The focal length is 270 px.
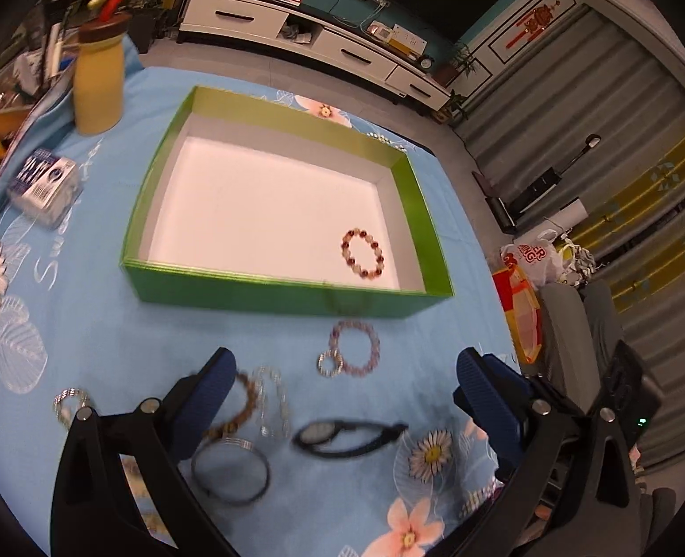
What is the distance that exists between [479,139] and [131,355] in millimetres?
2836

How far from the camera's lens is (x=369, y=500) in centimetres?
19.3

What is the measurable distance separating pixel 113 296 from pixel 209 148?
19.1 cm

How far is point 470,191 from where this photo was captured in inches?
70.50

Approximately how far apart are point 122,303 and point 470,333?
41.8 cm

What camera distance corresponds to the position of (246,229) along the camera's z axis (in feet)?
0.807

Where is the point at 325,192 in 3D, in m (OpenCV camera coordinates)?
(-0.021, -0.104, 0.320)

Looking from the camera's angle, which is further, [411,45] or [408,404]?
[411,45]

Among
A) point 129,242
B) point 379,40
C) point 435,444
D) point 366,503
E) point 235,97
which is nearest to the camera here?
point 129,242

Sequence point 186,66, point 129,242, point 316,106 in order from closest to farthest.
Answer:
point 129,242 < point 316,106 < point 186,66

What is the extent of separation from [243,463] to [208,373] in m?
0.133

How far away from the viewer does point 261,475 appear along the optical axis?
0.538ft

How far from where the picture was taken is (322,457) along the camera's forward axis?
0.195 meters

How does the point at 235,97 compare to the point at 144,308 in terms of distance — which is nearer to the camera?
the point at 144,308

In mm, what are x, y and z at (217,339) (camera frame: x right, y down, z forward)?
(-99, 48, 196)

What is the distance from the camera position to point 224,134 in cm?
25.7

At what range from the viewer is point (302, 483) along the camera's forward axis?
0.576 ft

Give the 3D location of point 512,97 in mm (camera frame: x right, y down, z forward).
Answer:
(1578, -1665, 1731)

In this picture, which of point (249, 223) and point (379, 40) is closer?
point (249, 223)

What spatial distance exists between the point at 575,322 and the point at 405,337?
109.7cm

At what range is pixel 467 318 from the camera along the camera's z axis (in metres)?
0.373

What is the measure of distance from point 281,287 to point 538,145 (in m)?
2.488

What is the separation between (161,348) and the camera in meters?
0.168
